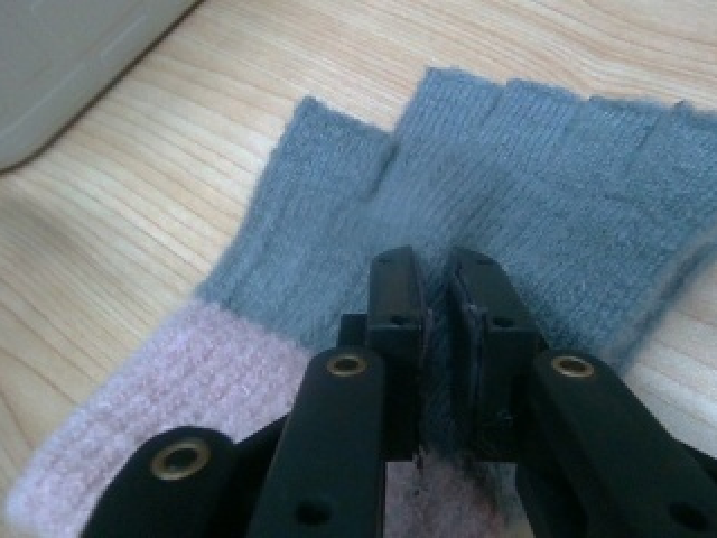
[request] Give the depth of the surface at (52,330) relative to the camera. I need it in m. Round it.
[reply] 0.16
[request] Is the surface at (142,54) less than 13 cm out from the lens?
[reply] no
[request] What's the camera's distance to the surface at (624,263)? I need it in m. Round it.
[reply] 0.09
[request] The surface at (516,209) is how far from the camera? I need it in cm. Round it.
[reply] 10
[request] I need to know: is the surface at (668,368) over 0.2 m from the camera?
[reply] no
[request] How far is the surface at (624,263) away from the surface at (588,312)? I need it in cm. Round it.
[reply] 1
